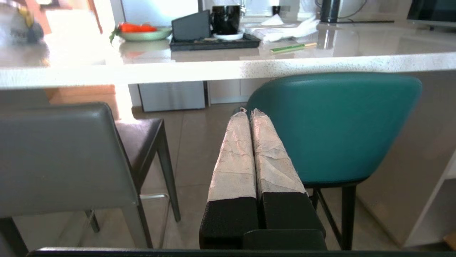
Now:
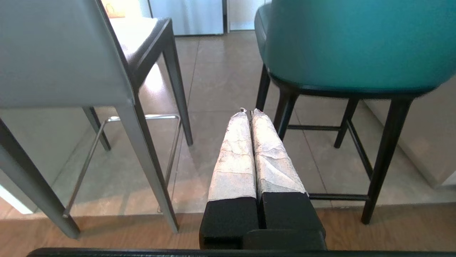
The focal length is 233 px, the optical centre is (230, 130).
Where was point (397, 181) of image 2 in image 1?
[370, 244]
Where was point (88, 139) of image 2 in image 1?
[76, 221]
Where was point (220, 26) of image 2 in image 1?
[202, 101]
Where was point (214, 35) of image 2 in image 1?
[196, 109]
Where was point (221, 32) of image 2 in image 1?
[203, 106]
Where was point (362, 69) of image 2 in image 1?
[311, 169]
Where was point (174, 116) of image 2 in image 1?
[163, 195]
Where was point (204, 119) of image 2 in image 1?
[190, 193]
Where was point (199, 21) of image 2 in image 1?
[183, 99]
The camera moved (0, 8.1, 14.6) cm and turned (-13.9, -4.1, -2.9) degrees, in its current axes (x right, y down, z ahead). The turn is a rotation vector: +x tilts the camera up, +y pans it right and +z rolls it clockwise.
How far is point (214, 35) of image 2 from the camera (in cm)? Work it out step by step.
In image 1: (196, 109)
Lens distortion: small
Without the rotation = (196, 109) rotated by (13.9, 4.1, 2.9) degrees = (214, 49)
Disparity in y = 49 − 35 = 14 px
Pixels from centre = 49 − 130 = -81 px
Depth = (focal length × move down − pixels from centre × move ahead) ÷ disparity = (233 × 8.1 − (-81) × 14.6) ÷ 14 = (1887.3 − (-1182.6)) ÷ 14 = 3069.9 ÷ 14 = 219.3 cm
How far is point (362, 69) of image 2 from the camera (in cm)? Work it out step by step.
In image 1: (311, 169)
Lens distortion: small
Without the rotation = (311, 169) rotated by (13.9, 4.1, 2.9) degrees = (328, 117)
Disparity in y = 117 − 69 = 48 px
Pixels from centre = 117 − 130 = -13 px
Depth = (focal length × move down − pixels from centre × move ahead) ÷ disparity = (233 × 8.1 − (-13) × 14.6) ÷ 48 = (1887.3 − (-189.8)) ÷ 48 = 2077.1 ÷ 48 = 43.3 cm
